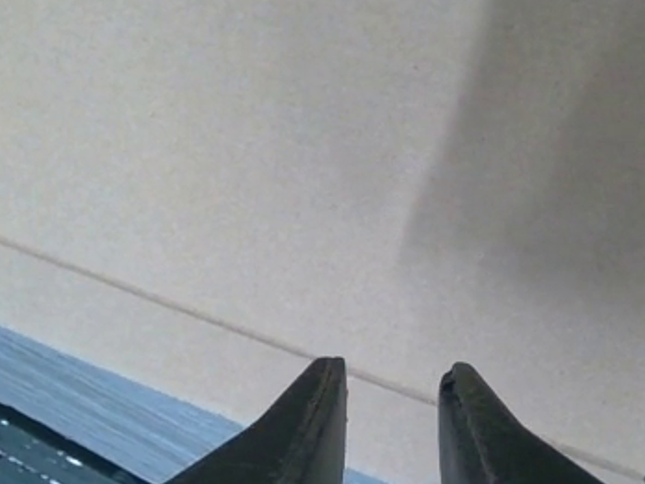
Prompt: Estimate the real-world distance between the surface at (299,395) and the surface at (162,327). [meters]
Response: About 0.116 m

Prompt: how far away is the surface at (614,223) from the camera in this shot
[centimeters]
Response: About 15.2 cm

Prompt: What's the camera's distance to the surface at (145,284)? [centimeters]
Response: About 22.5 cm

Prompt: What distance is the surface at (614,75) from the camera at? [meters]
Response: About 0.138 m

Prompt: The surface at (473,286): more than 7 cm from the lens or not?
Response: Yes

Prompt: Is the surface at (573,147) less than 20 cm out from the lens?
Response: Yes

